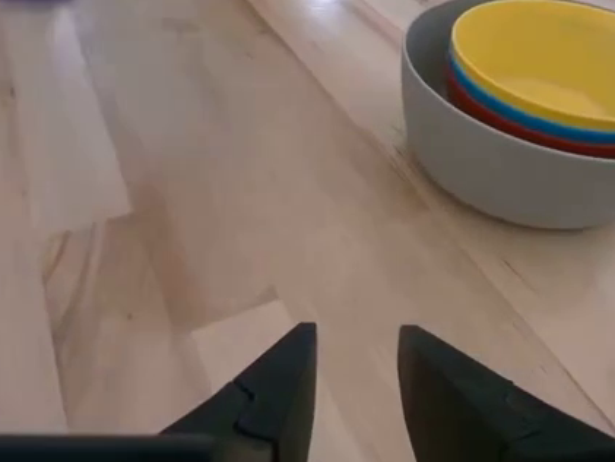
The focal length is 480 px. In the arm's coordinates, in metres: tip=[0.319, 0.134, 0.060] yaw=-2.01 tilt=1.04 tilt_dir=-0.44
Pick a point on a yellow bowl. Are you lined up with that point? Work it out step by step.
Yellow bowl: pixel (564, 59)
Where the gripper would land, going straight down: (352, 449)
Error right in the image ≈ 0.126 m
Error up in the image ≈ 0.205 m
Image right, in the arm's axes = (cos(yaw), sin(yaw)) = (cos(-2.01), sin(-2.01)) = (-0.425, -0.905)
Image up, in the arm's axes = (-sin(yaw), cos(yaw)) = (0.905, -0.425)
Move = error right × image right + error up × image up = 0.126 × (-0.425, -0.905) + 0.205 × (0.905, -0.425) = (0.132, -0.201) m
Target = tip + move = (0.319, 0.134) + (0.132, -0.201) = (0.451, -0.067) m
Length of the move = √(0.132² + (-0.201)²) = 0.240 m
Lined up (within 0.02 m)? 0.240 ≥ 0.02, so no
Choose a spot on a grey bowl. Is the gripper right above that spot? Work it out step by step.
Grey bowl: pixel (541, 186)
Where the gripper would land, going straight down: (352, 449)
Error right in the image ≈ 0.085 m
Error up in the image ≈ 0.102 m
Image right, in the arm's axes = (cos(yaw), sin(yaw)) = (cos(-2.01), sin(-2.01)) = (-0.425, -0.905)
Image up, in the arm's axes = (-sin(yaw), cos(yaw)) = (0.905, -0.425)
Move = error right × image right + error up × image up = 0.085 × (-0.425, -0.905) + 0.102 × (0.905, -0.425) = (0.056, -0.120) m
Target = tip + move = (0.319, 0.134) + (0.056, -0.120) = (0.375, 0.014) m
Length of the move = √(0.056² + (-0.120)²) = 0.132 m
Lined up (within 0.02 m)? 0.132 ≥ 0.02, so no
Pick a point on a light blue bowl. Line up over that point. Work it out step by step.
Light blue bowl: pixel (564, 132)
Where the gripper would land, going straight down: (352, 449)
Error right in the image ≈ 0.094 m
Error up in the image ≈ 0.119 m
Image right, in the arm's axes = (cos(yaw), sin(yaw)) = (cos(-2.01), sin(-2.01)) = (-0.425, -0.905)
Image up, in the arm's axes = (-sin(yaw), cos(yaw)) = (0.905, -0.425)
Move = error right × image right + error up × image up = 0.094 × (-0.425, -0.905) + 0.119 × (0.905, -0.425) = (0.068, -0.136) m
Target = tip + move = (0.319, 0.134) + (0.068, -0.136) = (0.387, -0.002) m
Length of the move = √(0.068² + (-0.136)²) = 0.152 m
Lined up before the move (within 0.02 m)? 0.152 ≥ 0.02, so no
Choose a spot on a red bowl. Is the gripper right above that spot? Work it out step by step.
Red bowl: pixel (596, 149)
Where the gripper would land, going straight down: (352, 449)
Error right in the image ≈ 0.110 m
Error up in the image ≈ 0.115 m
Image right, in the arm's axes = (cos(yaw), sin(yaw)) = (cos(-2.01), sin(-2.01)) = (-0.425, -0.905)
Image up, in the arm's axes = (-sin(yaw), cos(yaw)) = (0.905, -0.425)
Move = error right × image right + error up × image up = 0.110 × (-0.425, -0.905) + 0.115 × (0.905, -0.425) = (0.057, -0.148) m
Target = tip + move = (0.319, 0.134) + (0.057, -0.148) = (0.376, -0.014) m
Length of the move = √(0.057² + (-0.148)²) = 0.159 m
Lined up (within 0.02 m)? 0.159 ≥ 0.02, so no
